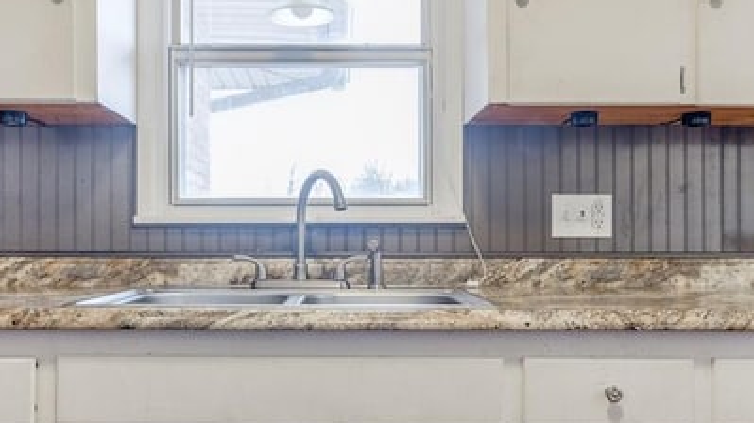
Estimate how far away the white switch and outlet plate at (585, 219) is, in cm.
177.2
